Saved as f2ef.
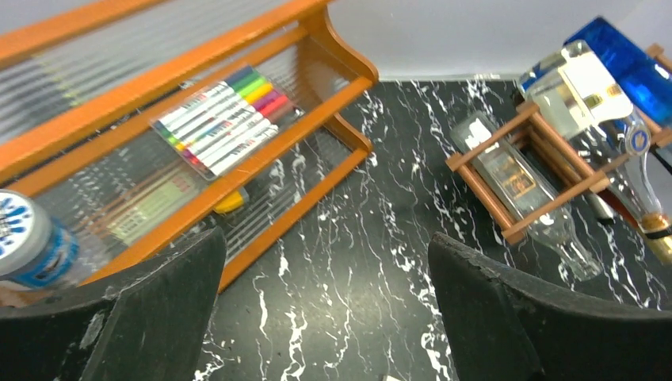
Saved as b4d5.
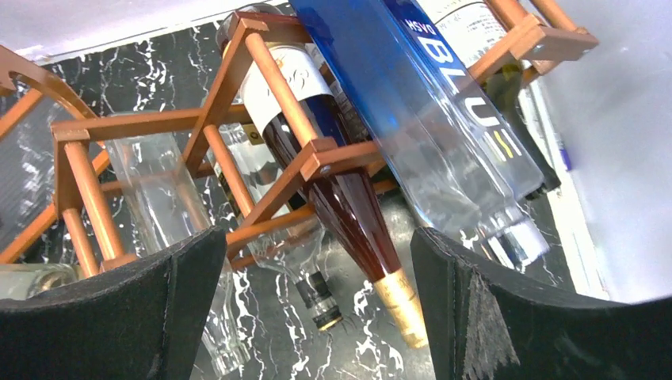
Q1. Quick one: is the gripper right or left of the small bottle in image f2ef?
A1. right

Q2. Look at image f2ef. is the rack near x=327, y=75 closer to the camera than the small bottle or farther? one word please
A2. farther

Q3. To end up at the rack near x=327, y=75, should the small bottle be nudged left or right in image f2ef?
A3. right

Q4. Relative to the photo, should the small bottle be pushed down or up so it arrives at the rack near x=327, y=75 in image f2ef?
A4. up

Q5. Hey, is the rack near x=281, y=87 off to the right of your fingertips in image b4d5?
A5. no

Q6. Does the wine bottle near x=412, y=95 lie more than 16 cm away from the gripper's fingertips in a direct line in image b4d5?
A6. no

